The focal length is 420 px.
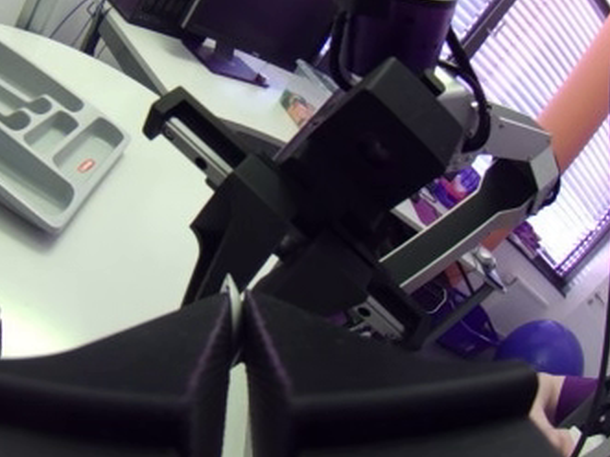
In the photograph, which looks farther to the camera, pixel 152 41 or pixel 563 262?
pixel 563 262

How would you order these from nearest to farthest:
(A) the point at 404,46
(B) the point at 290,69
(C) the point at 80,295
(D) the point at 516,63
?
(A) the point at 404,46 → (C) the point at 80,295 → (B) the point at 290,69 → (D) the point at 516,63

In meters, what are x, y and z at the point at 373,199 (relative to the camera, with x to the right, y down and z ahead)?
(0.029, -0.012, 0.174)

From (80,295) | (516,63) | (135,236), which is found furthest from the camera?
(516,63)

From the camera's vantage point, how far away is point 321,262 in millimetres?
172

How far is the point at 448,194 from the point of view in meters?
2.13

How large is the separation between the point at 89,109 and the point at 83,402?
2.201ft

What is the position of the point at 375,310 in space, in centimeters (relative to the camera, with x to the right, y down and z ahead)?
(3.3, 3.8, 19.0)

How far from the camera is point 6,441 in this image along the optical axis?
3.5cm

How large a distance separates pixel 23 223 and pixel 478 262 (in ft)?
5.60

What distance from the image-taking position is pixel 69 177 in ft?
1.52

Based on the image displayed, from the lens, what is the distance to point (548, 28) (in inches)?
86.40

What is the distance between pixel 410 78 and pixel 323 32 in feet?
5.12

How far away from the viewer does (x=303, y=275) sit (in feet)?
0.56

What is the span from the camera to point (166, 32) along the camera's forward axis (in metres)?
1.27

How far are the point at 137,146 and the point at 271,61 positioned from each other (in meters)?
0.94

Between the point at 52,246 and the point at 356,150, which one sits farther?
the point at 52,246

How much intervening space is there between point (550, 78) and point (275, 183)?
9.688 feet

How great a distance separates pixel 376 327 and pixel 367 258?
36 mm

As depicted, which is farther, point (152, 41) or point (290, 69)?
point (290, 69)

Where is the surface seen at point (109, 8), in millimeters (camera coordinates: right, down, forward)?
(-629, -729, 1131)

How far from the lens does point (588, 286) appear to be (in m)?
2.86

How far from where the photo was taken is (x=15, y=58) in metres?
0.53
